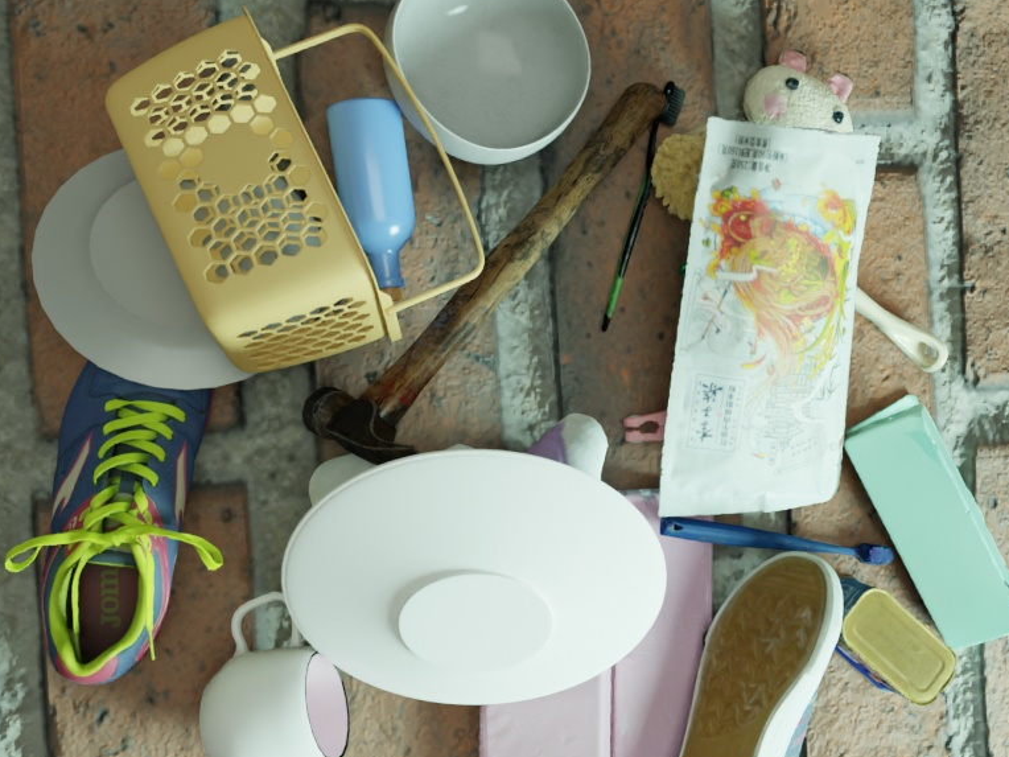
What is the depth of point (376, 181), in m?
0.778
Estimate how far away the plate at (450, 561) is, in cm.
72.4
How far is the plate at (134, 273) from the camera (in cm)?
75.8
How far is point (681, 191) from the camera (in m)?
0.848
